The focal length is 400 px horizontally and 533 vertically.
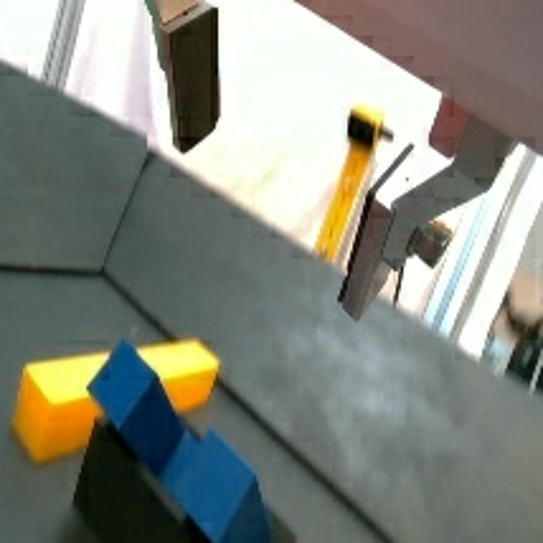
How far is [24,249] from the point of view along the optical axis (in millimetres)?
456

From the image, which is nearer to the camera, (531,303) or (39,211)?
(39,211)

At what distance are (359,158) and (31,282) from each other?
457 mm

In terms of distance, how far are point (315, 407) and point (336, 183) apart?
29.4cm

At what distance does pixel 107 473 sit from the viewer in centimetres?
23.0

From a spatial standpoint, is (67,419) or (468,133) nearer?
(468,133)

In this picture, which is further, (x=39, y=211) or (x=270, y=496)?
(x=39, y=211)

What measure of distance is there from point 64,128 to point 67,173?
0.171 feet

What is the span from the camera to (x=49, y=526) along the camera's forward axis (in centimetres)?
22.2

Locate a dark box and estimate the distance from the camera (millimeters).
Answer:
[145,526], 216 millimeters

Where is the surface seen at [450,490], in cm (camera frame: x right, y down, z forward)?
(17.7, 16.4, 40.2)

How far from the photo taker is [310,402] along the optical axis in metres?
0.45

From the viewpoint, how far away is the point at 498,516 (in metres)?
0.39

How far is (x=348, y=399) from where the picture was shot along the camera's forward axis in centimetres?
45.4

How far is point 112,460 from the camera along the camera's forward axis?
0.748 ft

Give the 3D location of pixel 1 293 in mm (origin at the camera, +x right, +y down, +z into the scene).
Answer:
(-286, 17, 398)

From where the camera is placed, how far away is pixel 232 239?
0.58 m

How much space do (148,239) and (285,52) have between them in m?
0.34
